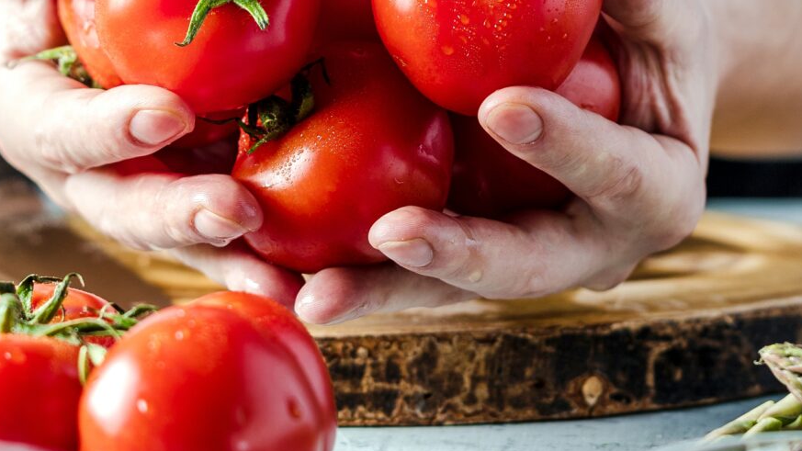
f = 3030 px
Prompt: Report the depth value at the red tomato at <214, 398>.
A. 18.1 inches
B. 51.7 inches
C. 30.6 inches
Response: C

